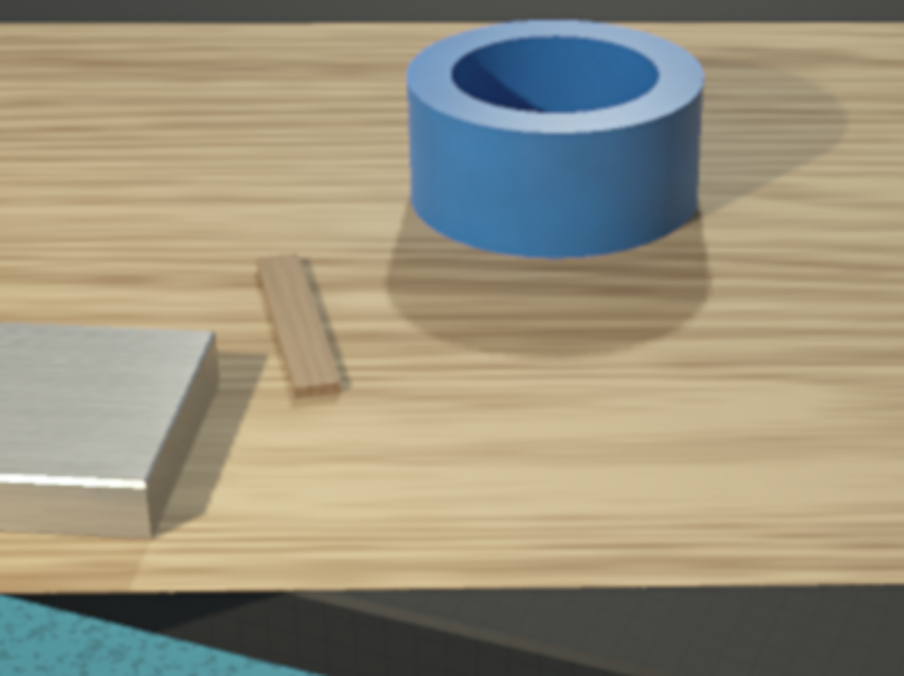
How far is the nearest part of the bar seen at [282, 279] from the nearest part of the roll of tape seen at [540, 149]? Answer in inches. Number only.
2.1

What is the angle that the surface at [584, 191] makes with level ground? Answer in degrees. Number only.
90

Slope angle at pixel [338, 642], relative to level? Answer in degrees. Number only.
90

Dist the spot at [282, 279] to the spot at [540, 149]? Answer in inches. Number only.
3.9

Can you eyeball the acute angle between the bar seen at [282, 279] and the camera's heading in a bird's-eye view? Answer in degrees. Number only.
11

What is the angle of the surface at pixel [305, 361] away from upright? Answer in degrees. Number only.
90

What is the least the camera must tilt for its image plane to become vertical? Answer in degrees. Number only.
29

